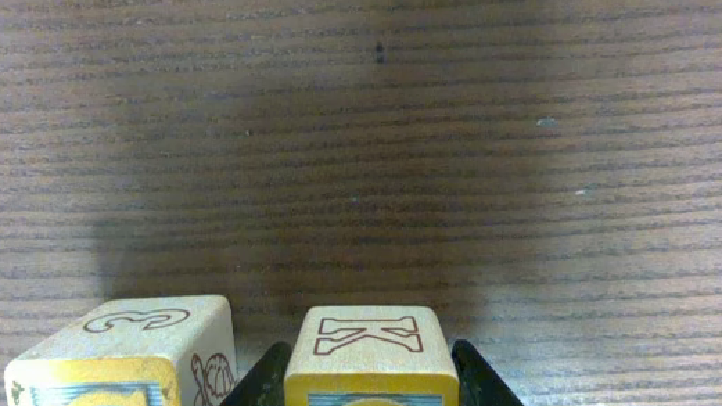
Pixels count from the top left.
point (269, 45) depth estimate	4 inches
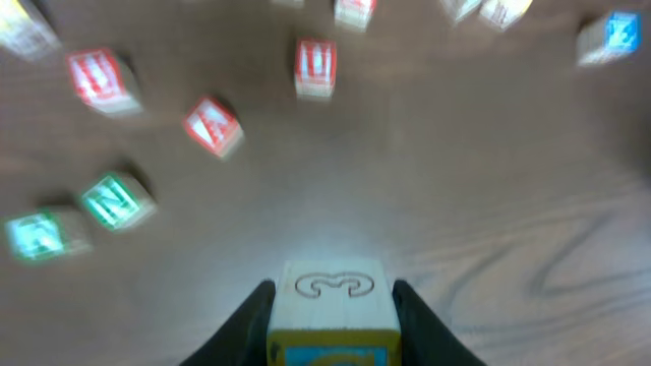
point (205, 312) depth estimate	11 inches
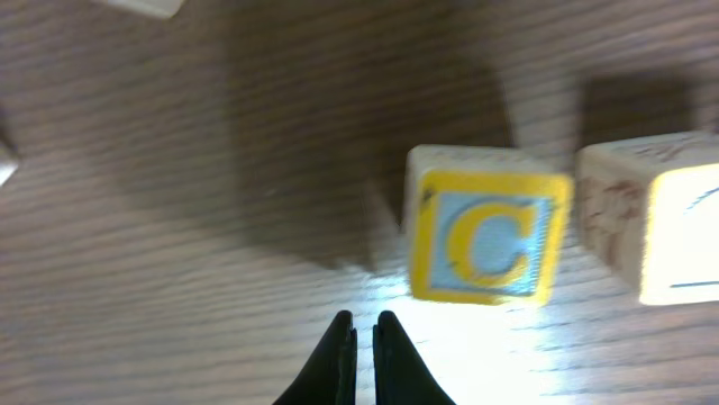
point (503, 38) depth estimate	4 inches
